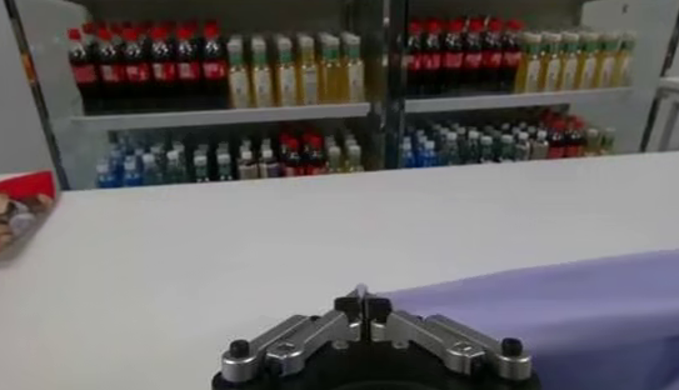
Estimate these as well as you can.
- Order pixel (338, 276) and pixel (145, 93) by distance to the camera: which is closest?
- Pixel (338, 276)
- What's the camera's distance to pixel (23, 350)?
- 27.2 cm
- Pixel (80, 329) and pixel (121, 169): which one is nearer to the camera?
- Pixel (80, 329)
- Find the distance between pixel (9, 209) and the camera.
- 41.1 cm
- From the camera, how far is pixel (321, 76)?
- 130.3 cm
